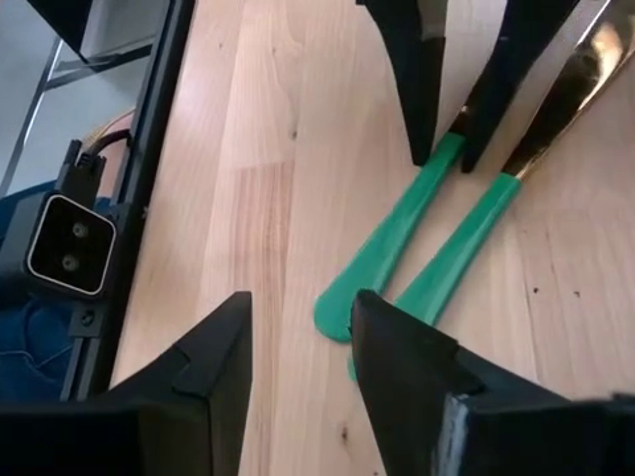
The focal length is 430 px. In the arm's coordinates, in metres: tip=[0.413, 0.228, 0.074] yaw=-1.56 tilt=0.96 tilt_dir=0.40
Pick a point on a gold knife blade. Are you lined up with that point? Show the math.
Gold knife blade: at (584, 66)
Where the gripper would land if it went straight down: (380, 363)
Offset right in the image ≈ 0.098 m
Offset up in the image ≈ 0.109 m
Image right, in the arm's axes = (cos(yaw), sin(yaw)) = (cos(-1.56), sin(-1.56)) = (0.011, -1.000)
Image up, in the arm's axes = (-sin(yaw), cos(yaw)) = (1.000, 0.011)
Move = offset right · image right + offset up · image up = 0.098 · (0.011, -1.000) + 0.109 · (1.000, 0.011) = (0.110, -0.097) m
Goal = tip + move = (0.413, 0.228) + (0.110, -0.097) = (0.523, 0.131) m
Length of the move = √(0.110² + (-0.097)²) = 0.147 m
Lined up (within 0.02 m)? 0.147 ≥ 0.02, so no
